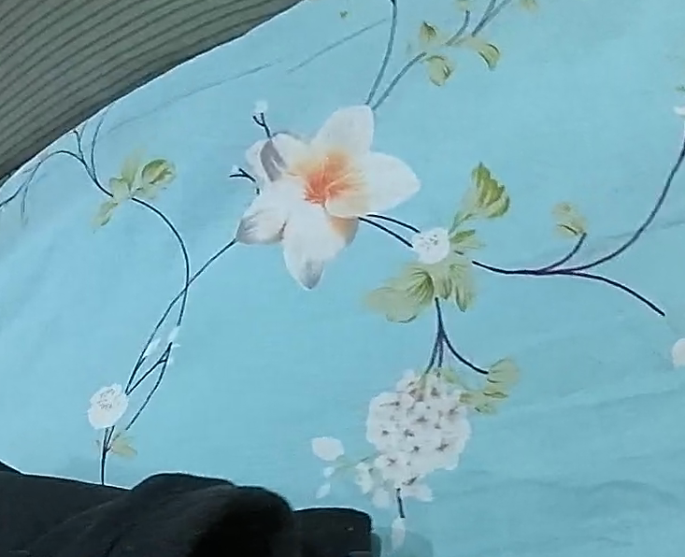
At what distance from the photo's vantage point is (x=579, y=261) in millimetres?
203

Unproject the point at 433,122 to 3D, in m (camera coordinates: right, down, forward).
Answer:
(0.047, -0.077, 0.276)

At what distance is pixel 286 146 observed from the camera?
0.32 m

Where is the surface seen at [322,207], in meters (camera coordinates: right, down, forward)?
(-0.009, -0.036, 0.287)

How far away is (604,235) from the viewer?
20.3cm

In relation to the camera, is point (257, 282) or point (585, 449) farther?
point (257, 282)

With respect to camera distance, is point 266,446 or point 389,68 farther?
point 389,68

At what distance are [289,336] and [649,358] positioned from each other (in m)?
0.15

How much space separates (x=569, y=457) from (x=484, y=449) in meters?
0.03

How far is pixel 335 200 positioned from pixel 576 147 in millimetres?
120

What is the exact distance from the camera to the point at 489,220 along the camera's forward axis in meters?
0.23

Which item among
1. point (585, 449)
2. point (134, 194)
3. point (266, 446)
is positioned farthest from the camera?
point (134, 194)

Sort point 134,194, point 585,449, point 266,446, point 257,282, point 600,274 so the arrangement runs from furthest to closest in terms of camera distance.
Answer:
point 134,194 → point 257,282 → point 266,446 → point 600,274 → point 585,449

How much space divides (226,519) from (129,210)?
25.7 cm

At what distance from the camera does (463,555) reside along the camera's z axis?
0.17 meters

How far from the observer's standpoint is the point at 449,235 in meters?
0.24

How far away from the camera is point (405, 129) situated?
0.28 m

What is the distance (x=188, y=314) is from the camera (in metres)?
0.29

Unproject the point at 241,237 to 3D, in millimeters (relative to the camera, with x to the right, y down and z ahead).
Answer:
(-53, -22, 304)

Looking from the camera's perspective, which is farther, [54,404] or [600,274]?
[54,404]

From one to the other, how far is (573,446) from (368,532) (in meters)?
0.07

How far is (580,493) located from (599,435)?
0.064ft

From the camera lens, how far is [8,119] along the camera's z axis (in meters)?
0.41
